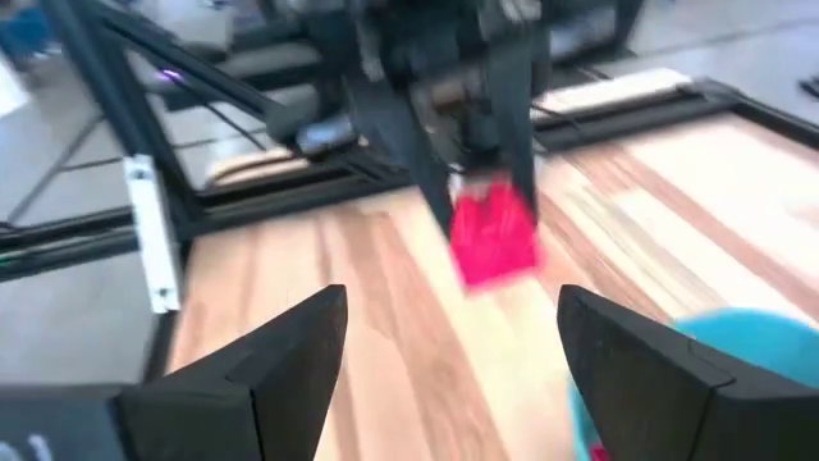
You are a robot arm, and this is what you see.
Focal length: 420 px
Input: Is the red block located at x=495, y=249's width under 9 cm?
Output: yep
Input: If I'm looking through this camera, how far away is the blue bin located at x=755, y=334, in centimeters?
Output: 23.3 cm
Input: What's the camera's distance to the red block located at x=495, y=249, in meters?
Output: 0.163 m
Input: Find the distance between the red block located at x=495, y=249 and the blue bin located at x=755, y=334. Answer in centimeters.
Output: 18.4 cm
